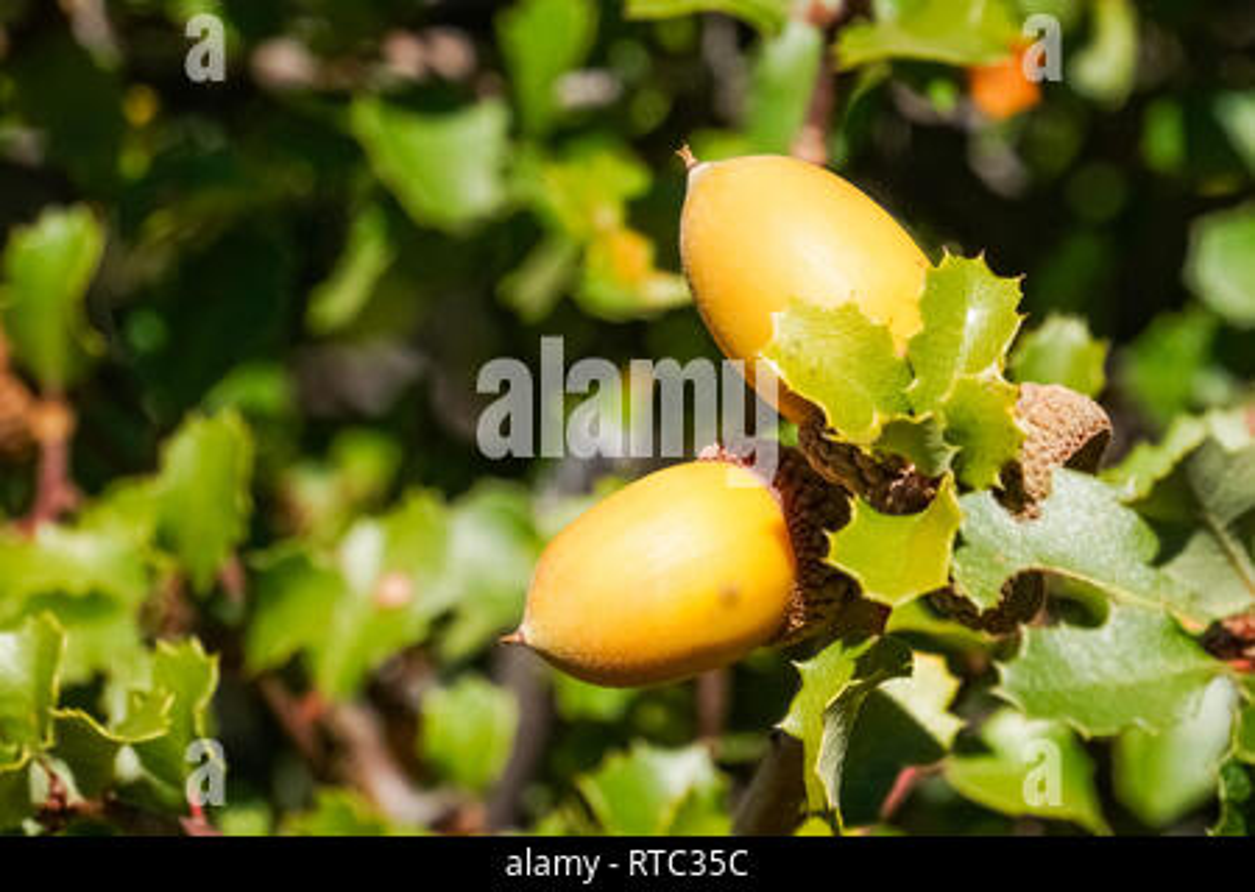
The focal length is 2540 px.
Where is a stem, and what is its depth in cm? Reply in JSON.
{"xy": [51, 461], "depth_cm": 30.1}
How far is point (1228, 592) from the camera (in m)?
0.206
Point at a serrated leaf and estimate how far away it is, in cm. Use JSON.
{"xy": [1061, 544], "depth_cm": 19.8}
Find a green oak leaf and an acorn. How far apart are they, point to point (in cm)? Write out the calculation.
Green oak leaf: pixel (1111, 673), depth ≈ 20.6 cm
Acorn: pixel (687, 572), depth ≈ 19.0 cm
Difference in the image plane ≈ 3.6 cm
Depth difference = 20.6 − 19.0 = 1.6 cm
Total distance = √(difference in the image plane² + depth difference²) = √(3.6² + 1.6²) = 3.9 cm
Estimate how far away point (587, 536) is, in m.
0.193
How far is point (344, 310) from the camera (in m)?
0.327
